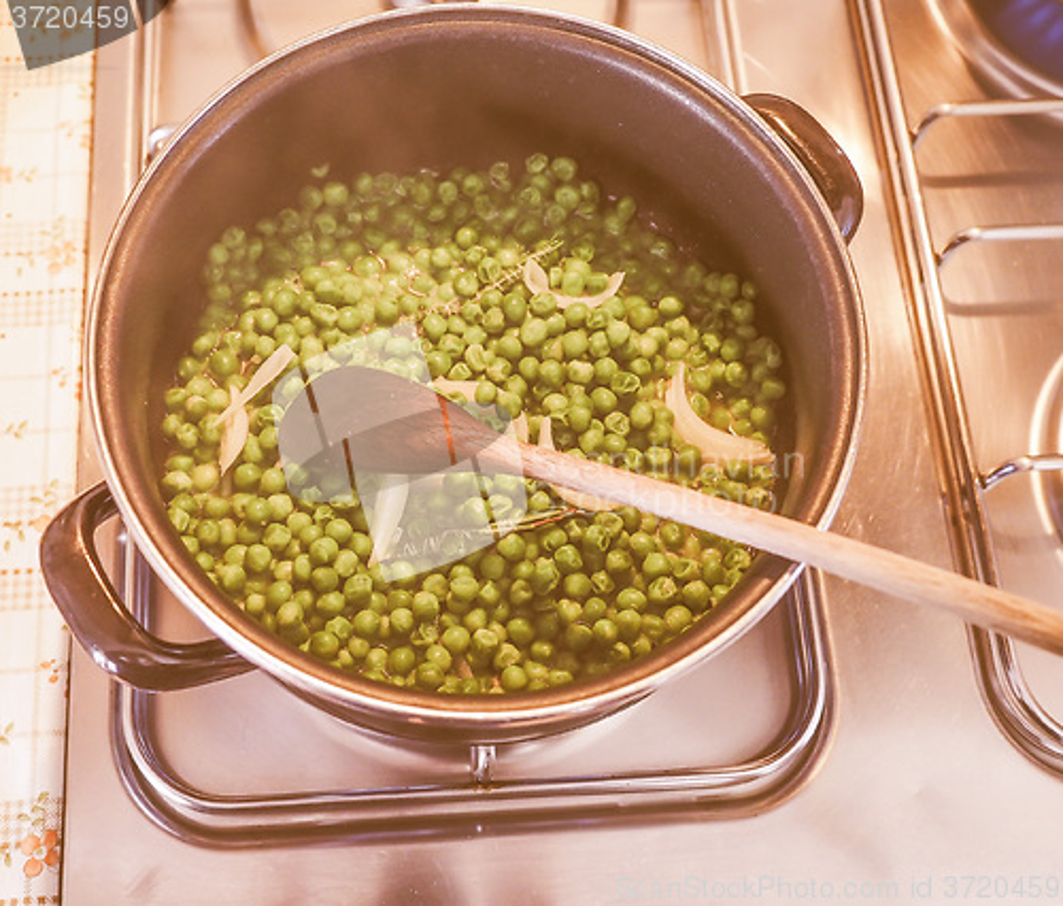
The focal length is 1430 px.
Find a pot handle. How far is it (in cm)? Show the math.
Position in the image: (113, 613)
Endpoints: (47, 528), (188, 688)
Size in pixels = √((188 − 47)² + (688 − 528)²) = 213 px
True size ≈ 6.3 cm
Depth = focal length × true size ÷ size in pixels = 1430 × 6.3 ÷ 213 = 42.3 cm
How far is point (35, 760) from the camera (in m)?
0.506
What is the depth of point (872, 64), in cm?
58.2
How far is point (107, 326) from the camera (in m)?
0.444
